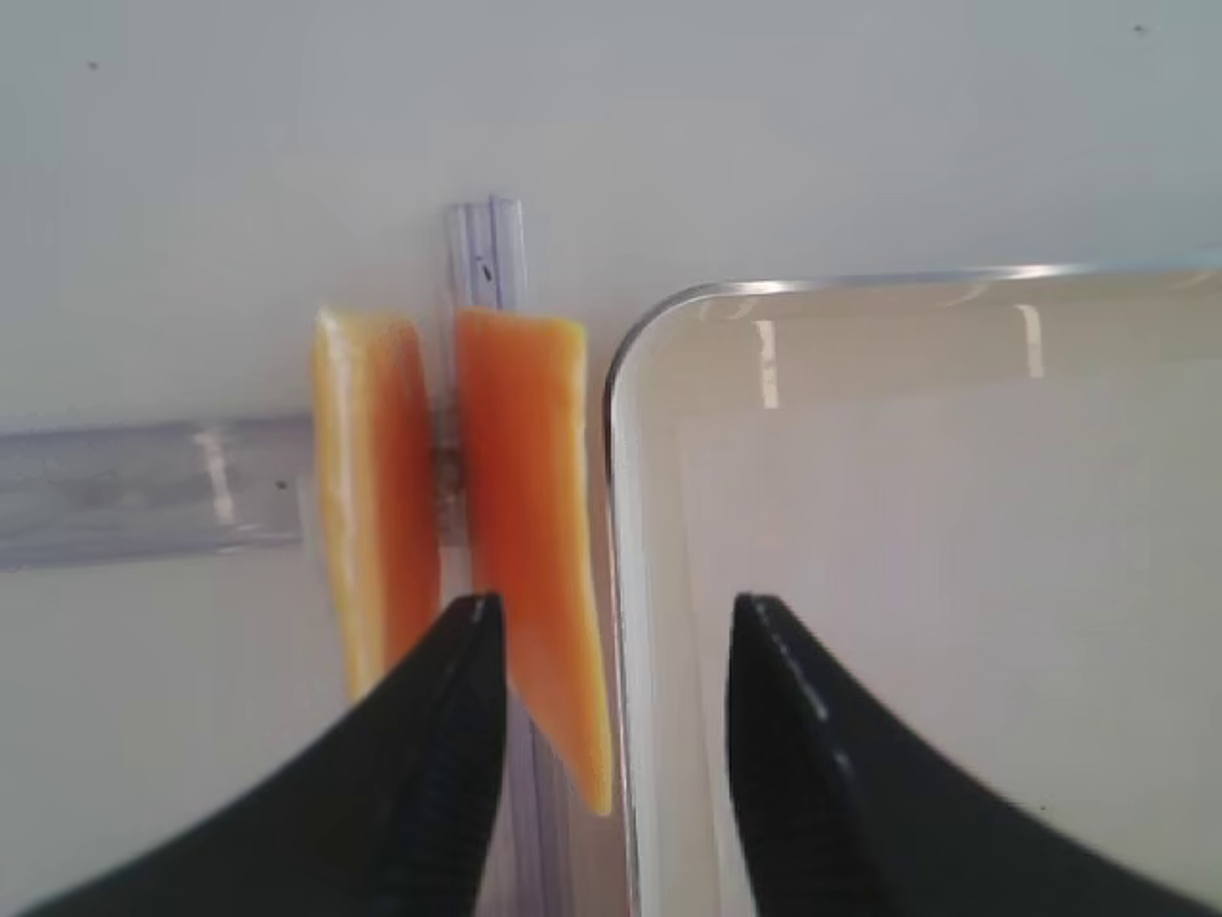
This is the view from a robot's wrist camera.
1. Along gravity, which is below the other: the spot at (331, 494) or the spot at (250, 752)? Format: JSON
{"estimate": "spot at (250, 752)"}
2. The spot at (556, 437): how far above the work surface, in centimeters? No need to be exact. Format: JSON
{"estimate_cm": 9}
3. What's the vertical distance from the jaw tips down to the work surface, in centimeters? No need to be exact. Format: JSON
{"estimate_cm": 13}
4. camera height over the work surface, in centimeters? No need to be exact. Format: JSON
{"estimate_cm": 24}
